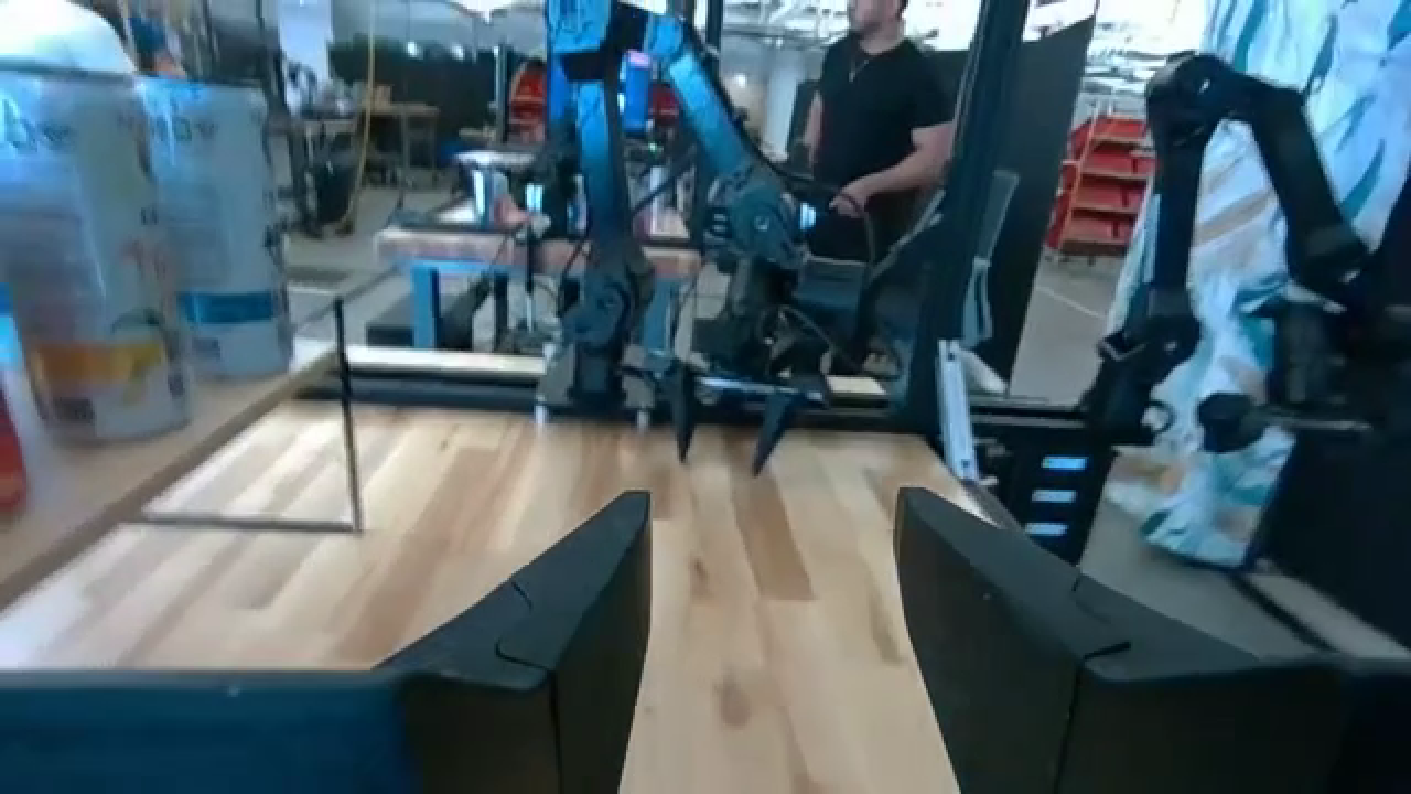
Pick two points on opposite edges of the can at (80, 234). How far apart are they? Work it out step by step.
True size: about 15.3 cm
Opposite edges: (52, 69), (116, 439)
Size in the image = sqrt((116 - 52)^2 + (439 - 69)^2) = 375 px
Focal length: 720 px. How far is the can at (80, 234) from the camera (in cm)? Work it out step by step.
Distance = focal length * true size / size in the image = 720 * 15.3 / 375 = 29.4 cm
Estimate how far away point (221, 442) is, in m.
0.356
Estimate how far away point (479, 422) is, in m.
0.745
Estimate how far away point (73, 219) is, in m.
0.286
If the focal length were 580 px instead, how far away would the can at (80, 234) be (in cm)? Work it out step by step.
Distance = focal length * true size / size in the image = 580 * 15.3 / 375 = 23.7 cm
